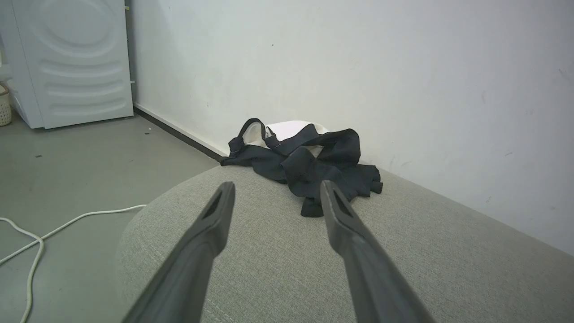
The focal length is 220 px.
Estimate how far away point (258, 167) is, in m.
0.418
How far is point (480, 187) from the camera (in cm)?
56.9
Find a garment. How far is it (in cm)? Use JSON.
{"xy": [305, 162], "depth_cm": 36.0}
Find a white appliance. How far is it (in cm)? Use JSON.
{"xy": [71, 63], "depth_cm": 101.9}
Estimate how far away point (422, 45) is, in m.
0.551
